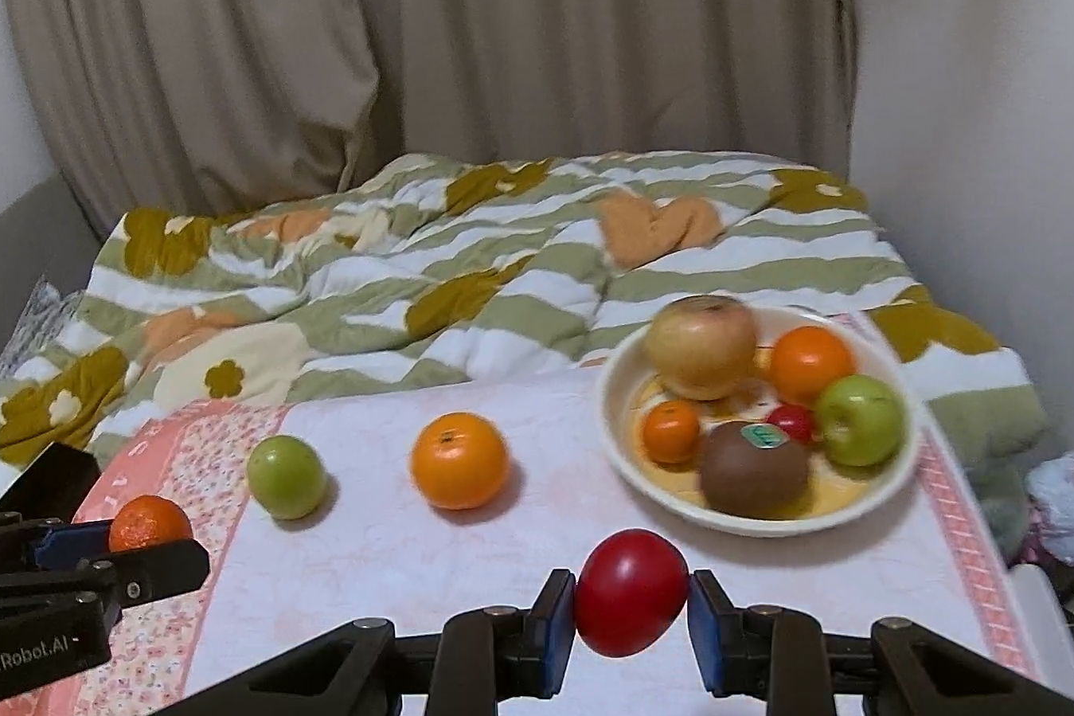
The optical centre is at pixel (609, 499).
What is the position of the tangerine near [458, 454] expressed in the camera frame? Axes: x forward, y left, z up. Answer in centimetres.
(31.9, 9.3, -0.6)
